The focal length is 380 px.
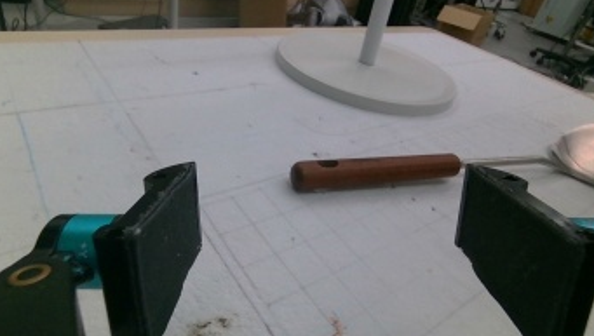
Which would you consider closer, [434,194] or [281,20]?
[434,194]

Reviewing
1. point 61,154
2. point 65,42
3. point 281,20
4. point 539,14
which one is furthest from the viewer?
point 539,14

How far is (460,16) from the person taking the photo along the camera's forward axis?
269.4 cm

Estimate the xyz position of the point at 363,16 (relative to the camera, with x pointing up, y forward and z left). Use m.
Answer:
(1.281, 3.194, -0.558)

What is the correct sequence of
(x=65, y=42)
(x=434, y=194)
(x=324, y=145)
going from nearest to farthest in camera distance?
(x=434, y=194), (x=324, y=145), (x=65, y=42)

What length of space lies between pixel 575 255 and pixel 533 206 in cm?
1.4

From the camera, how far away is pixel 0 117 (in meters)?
0.246

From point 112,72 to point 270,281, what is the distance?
25.0 cm

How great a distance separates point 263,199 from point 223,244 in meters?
0.044

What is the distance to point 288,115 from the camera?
321mm

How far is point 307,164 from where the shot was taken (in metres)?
0.237

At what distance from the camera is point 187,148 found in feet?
0.842

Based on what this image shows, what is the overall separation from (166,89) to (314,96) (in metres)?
0.135

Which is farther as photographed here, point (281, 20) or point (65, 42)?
point (281, 20)

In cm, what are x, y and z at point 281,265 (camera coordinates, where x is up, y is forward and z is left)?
(-4.9, 19.1, 0.8)

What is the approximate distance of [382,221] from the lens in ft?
0.761

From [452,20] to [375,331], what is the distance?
3.006 meters

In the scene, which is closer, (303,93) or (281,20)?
(303,93)

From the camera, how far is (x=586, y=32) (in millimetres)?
3385

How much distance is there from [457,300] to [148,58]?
13.07 inches

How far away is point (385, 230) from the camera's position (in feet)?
0.744

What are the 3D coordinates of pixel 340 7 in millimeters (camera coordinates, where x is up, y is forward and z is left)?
(1061, 2500, -288)

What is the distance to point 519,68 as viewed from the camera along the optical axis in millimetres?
602
